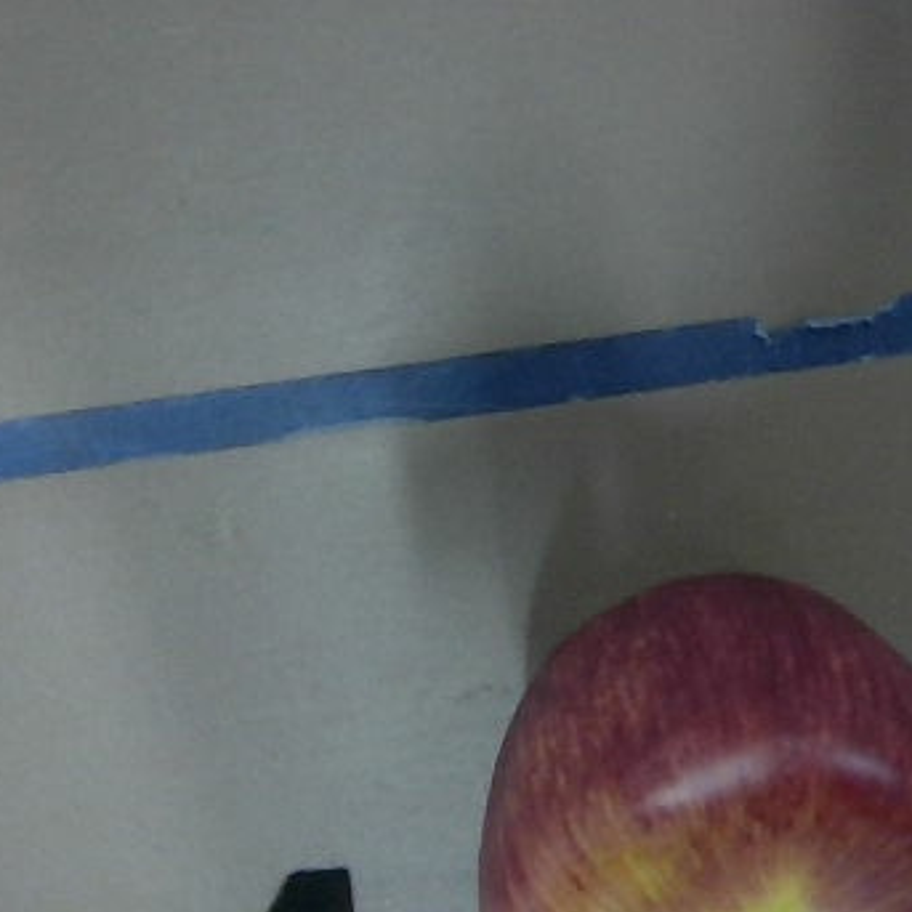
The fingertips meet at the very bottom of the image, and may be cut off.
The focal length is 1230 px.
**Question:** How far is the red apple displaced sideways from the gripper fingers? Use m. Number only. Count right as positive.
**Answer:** 0.002

